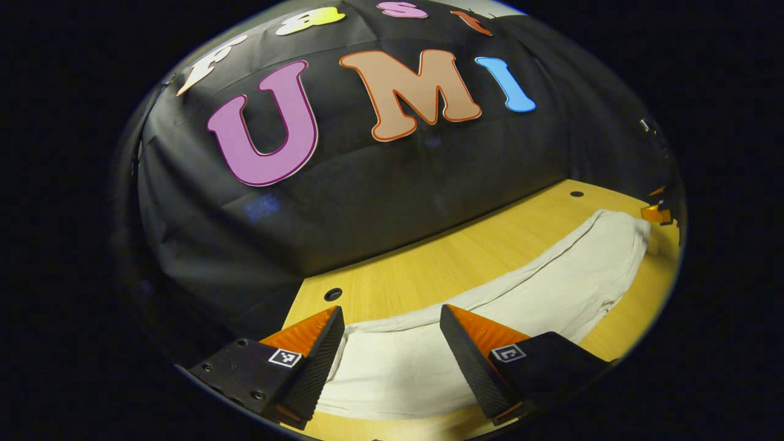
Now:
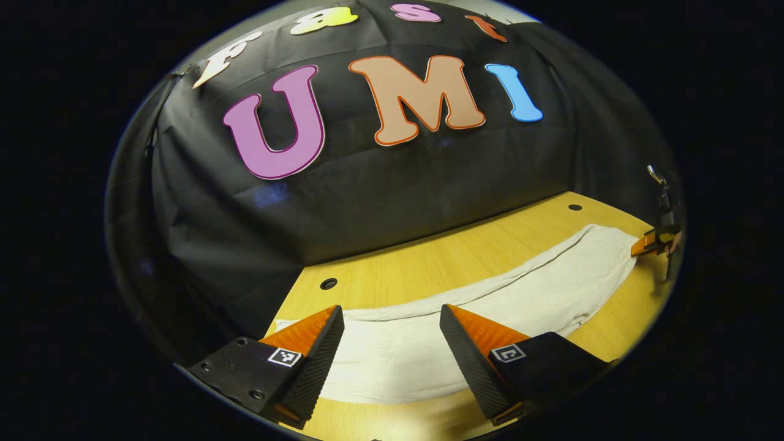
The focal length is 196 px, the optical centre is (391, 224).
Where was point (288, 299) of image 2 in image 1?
[292, 313]
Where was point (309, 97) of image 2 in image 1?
[299, 93]
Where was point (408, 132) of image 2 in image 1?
[407, 126]
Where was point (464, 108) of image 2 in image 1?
[460, 100]
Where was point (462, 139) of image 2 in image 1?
[460, 132]
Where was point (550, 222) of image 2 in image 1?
[557, 211]
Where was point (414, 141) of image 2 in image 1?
[413, 136]
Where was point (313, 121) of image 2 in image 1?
[304, 119]
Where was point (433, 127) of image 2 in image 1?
[431, 120]
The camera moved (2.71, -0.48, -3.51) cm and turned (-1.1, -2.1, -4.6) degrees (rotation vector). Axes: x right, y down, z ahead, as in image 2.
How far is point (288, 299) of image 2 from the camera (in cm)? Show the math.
In image 1: (292, 313)
Lens distortion: too large to triangulate
Depth ≈ 46.5 cm
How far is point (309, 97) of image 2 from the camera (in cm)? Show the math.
In image 1: (299, 93)
Lens distortion: too large to triangulate
Depth ≈ 34.5 cm
